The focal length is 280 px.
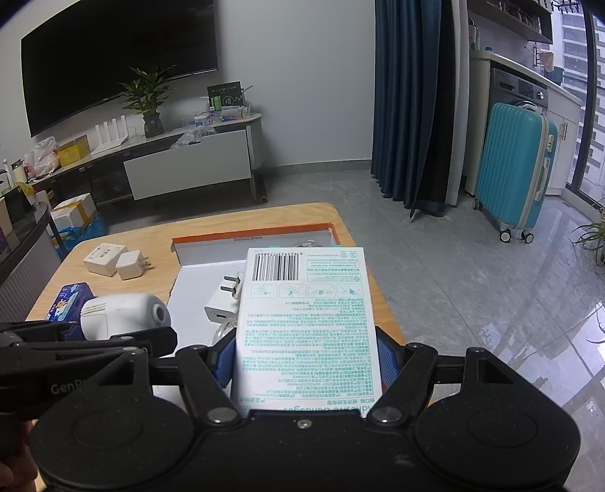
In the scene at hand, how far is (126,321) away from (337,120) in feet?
5.50

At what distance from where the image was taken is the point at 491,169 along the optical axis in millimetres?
1082

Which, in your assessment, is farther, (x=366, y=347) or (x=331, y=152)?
(x=331, y=152)

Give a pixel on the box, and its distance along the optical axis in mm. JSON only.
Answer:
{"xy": [306, 326], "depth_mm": 119}

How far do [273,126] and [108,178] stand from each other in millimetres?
980

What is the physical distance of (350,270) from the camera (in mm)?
136

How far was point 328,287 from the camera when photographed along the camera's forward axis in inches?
5.14

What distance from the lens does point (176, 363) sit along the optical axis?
81 millimetres

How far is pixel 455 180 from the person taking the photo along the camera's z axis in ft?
3.91

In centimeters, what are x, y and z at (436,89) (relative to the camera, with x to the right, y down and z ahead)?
(50.3, -67.9, 84.1)

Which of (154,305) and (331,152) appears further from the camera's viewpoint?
(331,152)

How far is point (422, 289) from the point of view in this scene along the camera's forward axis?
865mm

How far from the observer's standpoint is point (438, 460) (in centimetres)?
3.9

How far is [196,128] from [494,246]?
1433 millimetres

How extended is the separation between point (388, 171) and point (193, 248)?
1214mm

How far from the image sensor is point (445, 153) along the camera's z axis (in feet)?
3.45

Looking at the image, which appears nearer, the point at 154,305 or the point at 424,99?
the point at 154,305

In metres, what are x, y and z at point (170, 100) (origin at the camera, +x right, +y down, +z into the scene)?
(-0.757, -0.935, 1.254)
